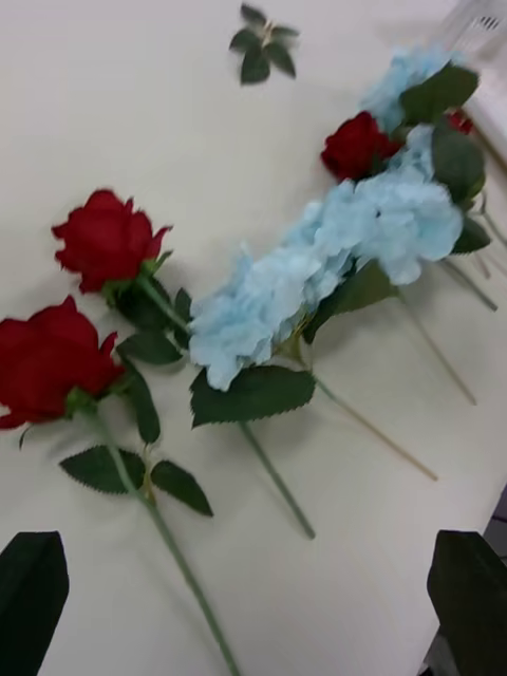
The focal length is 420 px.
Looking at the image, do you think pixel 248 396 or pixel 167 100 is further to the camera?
pixel 167 100

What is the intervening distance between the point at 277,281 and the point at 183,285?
0.110m

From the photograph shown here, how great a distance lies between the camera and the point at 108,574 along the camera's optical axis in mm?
274

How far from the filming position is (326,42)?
2.059 ft

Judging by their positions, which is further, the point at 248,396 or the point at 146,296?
the point at 146,296

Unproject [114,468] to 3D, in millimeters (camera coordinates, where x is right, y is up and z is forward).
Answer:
(-95, -91, 287)

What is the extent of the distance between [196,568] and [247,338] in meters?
0.170

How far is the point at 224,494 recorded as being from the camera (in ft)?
1.061

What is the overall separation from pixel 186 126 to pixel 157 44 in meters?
0.122

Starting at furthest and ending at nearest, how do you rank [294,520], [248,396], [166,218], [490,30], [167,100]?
[490,30] > [167,100] > [166,218] > [294,520] > [248,396]

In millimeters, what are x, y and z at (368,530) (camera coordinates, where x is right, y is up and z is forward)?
(102, -169, 361)

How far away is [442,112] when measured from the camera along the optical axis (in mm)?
500

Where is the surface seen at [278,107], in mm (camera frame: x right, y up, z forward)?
(35, 295, 524)

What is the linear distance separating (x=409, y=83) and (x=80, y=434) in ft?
1.781

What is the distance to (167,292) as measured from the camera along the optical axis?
363mm

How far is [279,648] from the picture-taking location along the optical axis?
299 millimetres

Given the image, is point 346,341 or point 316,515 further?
point 346,341

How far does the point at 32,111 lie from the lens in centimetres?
38.0

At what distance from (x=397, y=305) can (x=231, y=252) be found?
20.5cm

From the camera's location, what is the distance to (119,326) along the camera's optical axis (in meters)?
0.338

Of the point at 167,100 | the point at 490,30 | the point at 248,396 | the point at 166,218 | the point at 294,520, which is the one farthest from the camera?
the point at 490,30

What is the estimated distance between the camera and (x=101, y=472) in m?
0.285

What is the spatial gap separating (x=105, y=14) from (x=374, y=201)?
371 mm
